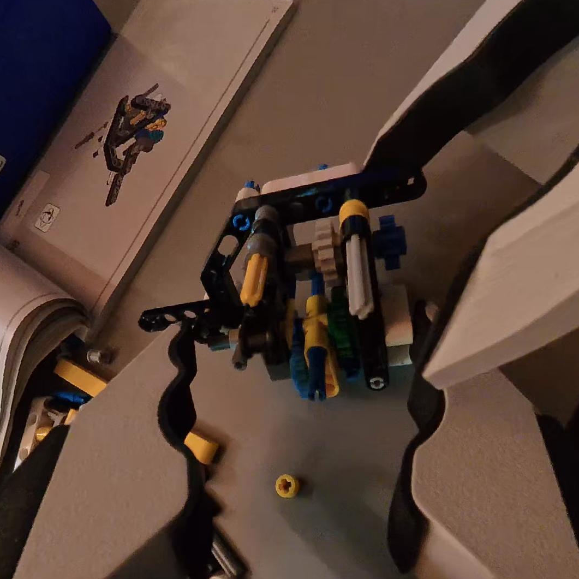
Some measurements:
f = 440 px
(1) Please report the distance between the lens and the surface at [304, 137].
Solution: 8.3 inches
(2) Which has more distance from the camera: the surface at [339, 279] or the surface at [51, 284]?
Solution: the surface at [51, 284]
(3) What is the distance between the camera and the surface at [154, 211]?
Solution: 9.0 inches
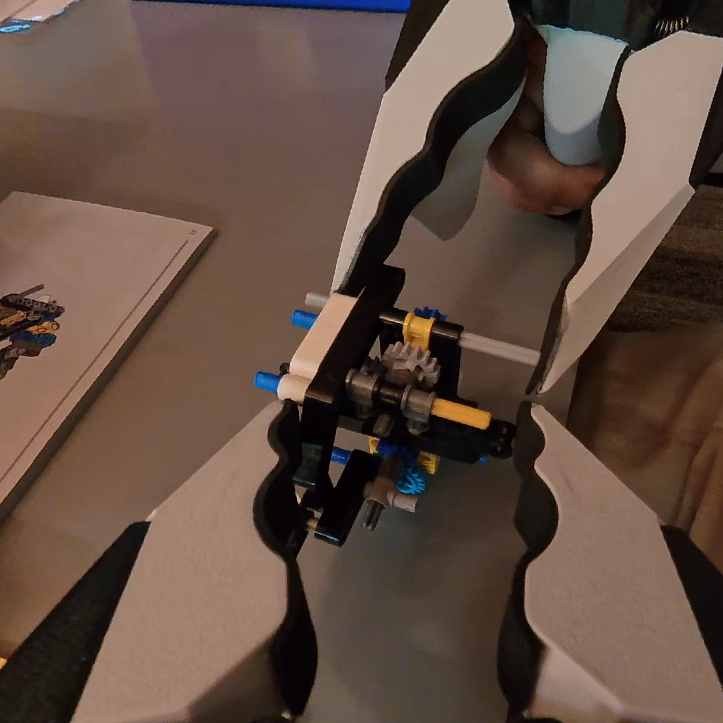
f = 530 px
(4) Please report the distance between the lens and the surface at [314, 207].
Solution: 11.8 inches
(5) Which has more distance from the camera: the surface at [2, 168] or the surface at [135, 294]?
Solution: the surface at [2, 168]
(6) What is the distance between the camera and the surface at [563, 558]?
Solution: 3.0 inches
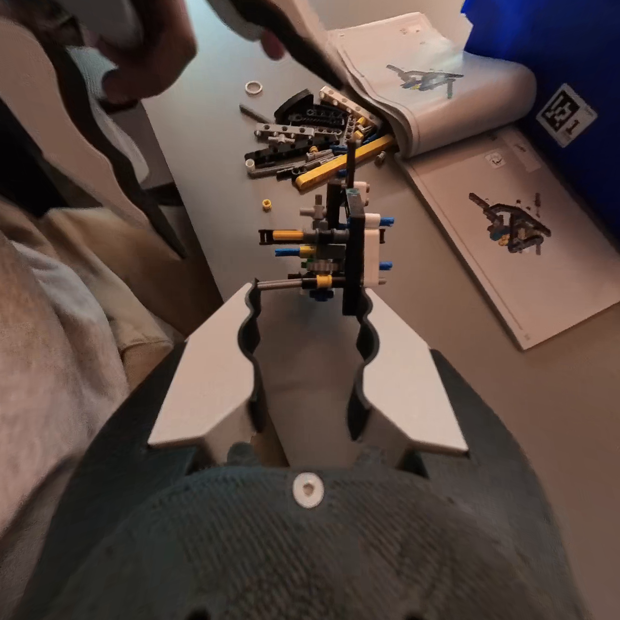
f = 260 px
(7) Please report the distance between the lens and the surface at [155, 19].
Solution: 5.2 inches
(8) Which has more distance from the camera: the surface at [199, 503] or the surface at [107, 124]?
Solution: the surface at [107, 124]
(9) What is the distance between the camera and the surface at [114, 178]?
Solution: 4.4 inches
